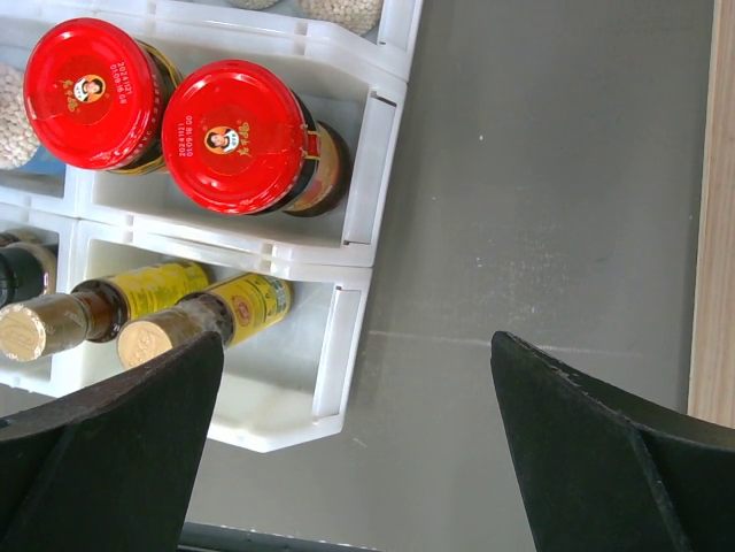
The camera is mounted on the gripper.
Prompt: Could you check if the spot at pixel [461, 340] is closer to the camera than 18 cm?
Options: No | Yes
Response: No

Prompt: If you stretched a string from the spot at pixel [493, 154] straight to the spot at pixel [461, 340], how long would it be?
Options: 3 cm | 9 cm | 5 cm | 13 cm
Response: 13 cm

Prompt: The spot at pixel [353, 85] is how far from the camera?
Options: 28 cm | 14 cm
Response: 28 cm

Prompt: the depth at the spot at pixel [204, 131]?
Options: 32 cm | 20 cm
Response: 20 cm

Prompt: Say the depth of the spot at pixel [52, 166].
Options: 13 cm | 6 cm | 27 cm
Response: 27 cm

Prompt: The spot at pixel [493, 154] — depth?
Options: 44 cm | 31 cm | 22 cm
Response: 31 cm

